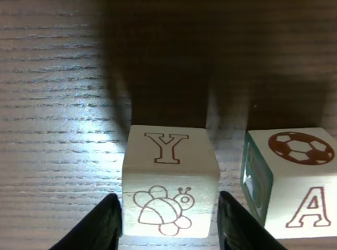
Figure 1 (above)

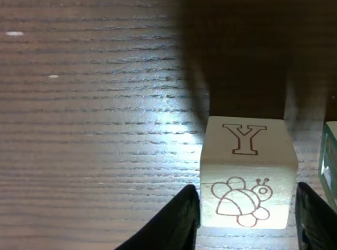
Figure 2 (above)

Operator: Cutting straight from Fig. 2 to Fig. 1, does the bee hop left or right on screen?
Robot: left
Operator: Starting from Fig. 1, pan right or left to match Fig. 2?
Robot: left
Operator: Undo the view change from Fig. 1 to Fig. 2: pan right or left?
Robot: right
